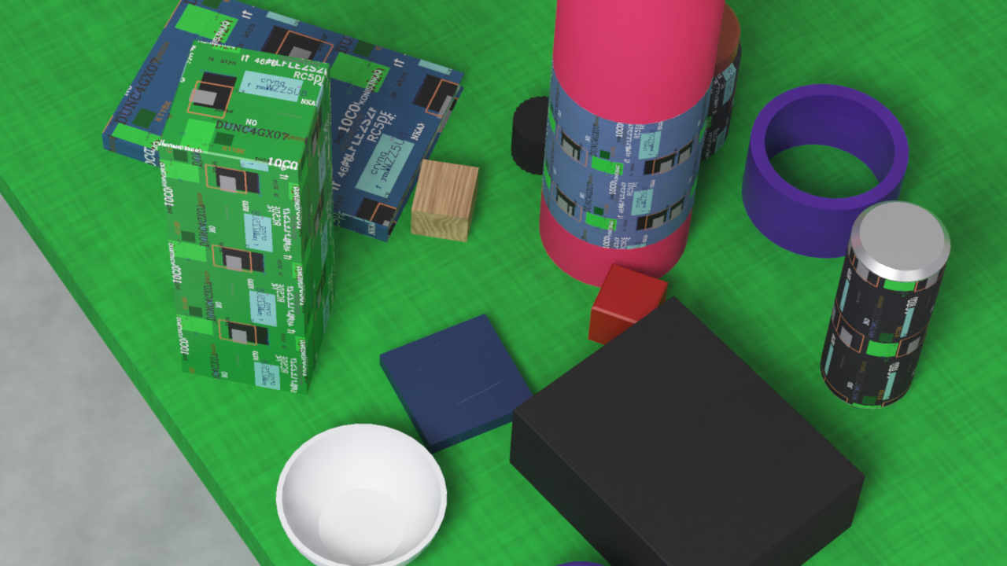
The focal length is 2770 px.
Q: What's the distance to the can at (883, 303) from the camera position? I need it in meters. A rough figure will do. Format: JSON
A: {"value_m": 1.5}
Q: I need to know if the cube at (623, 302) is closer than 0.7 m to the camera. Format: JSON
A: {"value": false}
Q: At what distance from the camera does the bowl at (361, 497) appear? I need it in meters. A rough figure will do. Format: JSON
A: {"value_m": 1.5}
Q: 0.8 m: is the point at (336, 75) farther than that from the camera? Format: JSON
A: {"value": true}
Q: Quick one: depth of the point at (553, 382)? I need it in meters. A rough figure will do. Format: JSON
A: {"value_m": 1.5}
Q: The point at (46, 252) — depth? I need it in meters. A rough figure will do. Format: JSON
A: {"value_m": 1.6}
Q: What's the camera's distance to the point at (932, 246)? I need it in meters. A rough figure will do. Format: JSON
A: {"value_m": 1.5}
